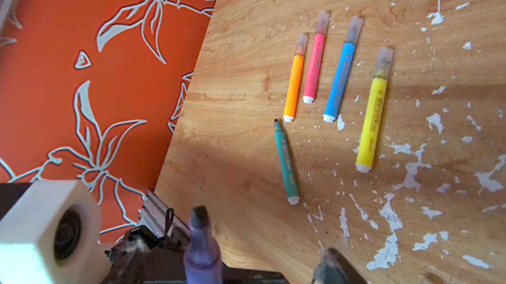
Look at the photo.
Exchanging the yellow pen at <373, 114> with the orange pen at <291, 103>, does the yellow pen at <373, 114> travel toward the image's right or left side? Left.
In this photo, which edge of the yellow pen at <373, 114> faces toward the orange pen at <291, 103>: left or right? Left.
